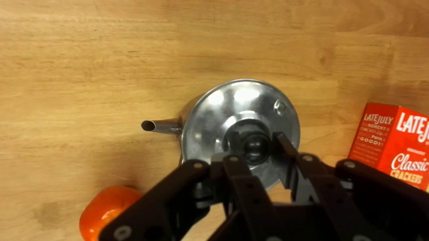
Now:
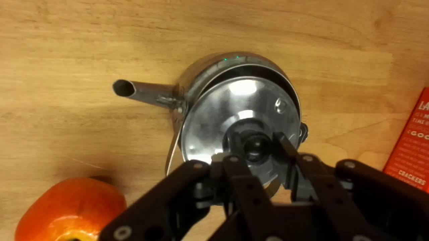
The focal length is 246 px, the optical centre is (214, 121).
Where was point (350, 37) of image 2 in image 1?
[302, 72]
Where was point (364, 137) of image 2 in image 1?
[324, 144]
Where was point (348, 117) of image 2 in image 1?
[309, 130]
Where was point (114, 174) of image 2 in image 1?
[137, 183]
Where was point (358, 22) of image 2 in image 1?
[307, 61]
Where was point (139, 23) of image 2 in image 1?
[152, 76]
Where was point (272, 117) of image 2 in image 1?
moved
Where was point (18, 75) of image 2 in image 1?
[72, 118]
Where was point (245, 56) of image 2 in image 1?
hidden
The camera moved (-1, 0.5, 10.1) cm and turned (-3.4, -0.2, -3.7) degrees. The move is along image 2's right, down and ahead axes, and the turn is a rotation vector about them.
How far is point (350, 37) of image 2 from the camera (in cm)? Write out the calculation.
Same point in image 1: (302, 72)
Lens distortion: small
Without the rotation = (302, 72) rotated by (3.4, 0.2, 3.7) degrees = (308, 62)
Shift in x = 308 - 350 = -42 px
Pixels from centre = 308 - 214 = 94 px
Depth = (focal length * move right - pixels from centre * move ahead) / shift = (246 * (-1) - 94 * 10.1) / (-42) = (-246 - 949.4) / (-42) = -1195.4 / (-42) = 28.5 cm
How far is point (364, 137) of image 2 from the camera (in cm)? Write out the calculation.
Same point in image 1: (324, 144)
Lens distortion: small
Without the rotation = (324, 144) rotated by (3.4, 0.2, 3.7) degrees = (323, 136)
Shift in x = 323 - 364 = -41 px
Pixels from centre = 323 - 214 = 109 px
Depth = (focal length * move right - pixels from centre * move ahead) / shift = (246 * (-1) - 109 * 10.1) / (-41) = (-246 - 1100.9) / (-41) = -1346.9 / (-41) = 32.9 cm
